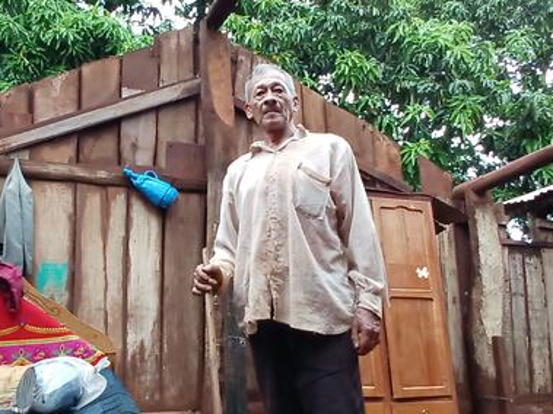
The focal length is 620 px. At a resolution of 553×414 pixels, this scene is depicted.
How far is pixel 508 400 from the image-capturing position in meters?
5.11

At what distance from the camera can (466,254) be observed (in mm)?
5691

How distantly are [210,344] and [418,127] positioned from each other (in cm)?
630

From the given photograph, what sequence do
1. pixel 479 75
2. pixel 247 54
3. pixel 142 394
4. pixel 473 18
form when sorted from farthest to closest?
pixel 473 18 > pixel 479 75 > pixel 247 54 > pixel 142 394

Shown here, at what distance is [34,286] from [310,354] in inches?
98.1

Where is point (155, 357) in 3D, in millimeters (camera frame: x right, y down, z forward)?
(-826, 1028, 4087)

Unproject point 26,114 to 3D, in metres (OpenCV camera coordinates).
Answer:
(-1.71, -0.63, 4.13)

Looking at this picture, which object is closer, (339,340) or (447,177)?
(339,340)

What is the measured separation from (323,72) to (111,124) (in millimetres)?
4394

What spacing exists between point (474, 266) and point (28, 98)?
3.82 meters

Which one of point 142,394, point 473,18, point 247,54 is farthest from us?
point 473,18

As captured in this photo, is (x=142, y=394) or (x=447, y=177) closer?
(x=142, y=394)

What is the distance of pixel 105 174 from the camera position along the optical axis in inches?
165

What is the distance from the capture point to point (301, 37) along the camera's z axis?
808cm

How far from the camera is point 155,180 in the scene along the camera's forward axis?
13.9 ft

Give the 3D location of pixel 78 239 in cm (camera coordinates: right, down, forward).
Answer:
(-134, 22, 406)

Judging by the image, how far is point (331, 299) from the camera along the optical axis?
201cm

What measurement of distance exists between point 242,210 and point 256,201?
11cm

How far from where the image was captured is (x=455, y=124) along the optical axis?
25.8 ft

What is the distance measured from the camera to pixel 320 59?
8.10 metres

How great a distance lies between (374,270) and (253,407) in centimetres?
238

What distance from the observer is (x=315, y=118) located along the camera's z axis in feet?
15.6

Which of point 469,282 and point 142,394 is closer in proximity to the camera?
point 142,394
